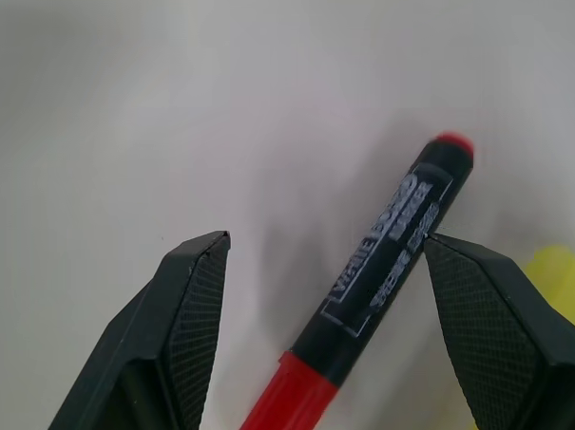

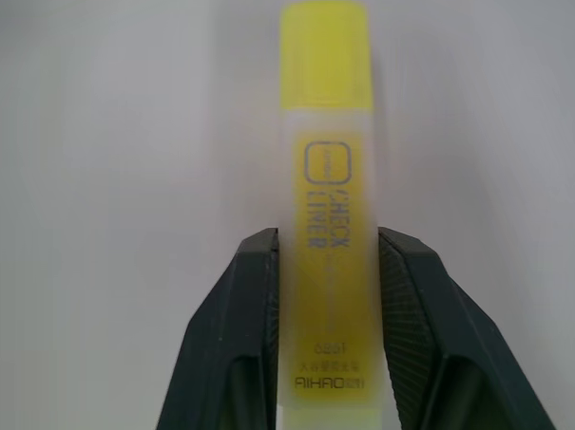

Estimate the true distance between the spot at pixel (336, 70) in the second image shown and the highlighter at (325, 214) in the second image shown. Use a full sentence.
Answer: The vector from the spot at pixel (336, 70) in the second image shown to the highlighter at (325, 214) in the second image shown has a length of 3.6cm.
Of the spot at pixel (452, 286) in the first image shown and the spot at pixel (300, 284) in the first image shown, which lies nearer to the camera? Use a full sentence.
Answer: The spot at pixel (452, 286) in the first image shown and the spot at pixel (300, 284) in the first image shown differ in depth, and the closer of them is the spot at pixel (452, 286) in the first image shown.
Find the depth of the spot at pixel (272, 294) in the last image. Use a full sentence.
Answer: The camera is separated from the spot at pixel (272, 294) in the last image by 6.9cm.
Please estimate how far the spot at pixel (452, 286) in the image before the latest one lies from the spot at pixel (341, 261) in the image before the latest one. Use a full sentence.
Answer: As the crow flies, the spot at pixel (452, 286) in the image before the latest one to the spot at pixel (341, 261) in the image before the latest one is 5.2cm.
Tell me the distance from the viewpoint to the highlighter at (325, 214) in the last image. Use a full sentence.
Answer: The range from the camera to the highlighter at (325, 214) in the last image is 8.5cm.
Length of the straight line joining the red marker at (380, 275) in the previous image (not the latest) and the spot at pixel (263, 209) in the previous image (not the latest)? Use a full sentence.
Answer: Measured point to point, the red marker at (380, 275) in the previous image (not the latest) and the spot at pixel (263, 209) in the previous image (not the latest) are 4.7cm apart.
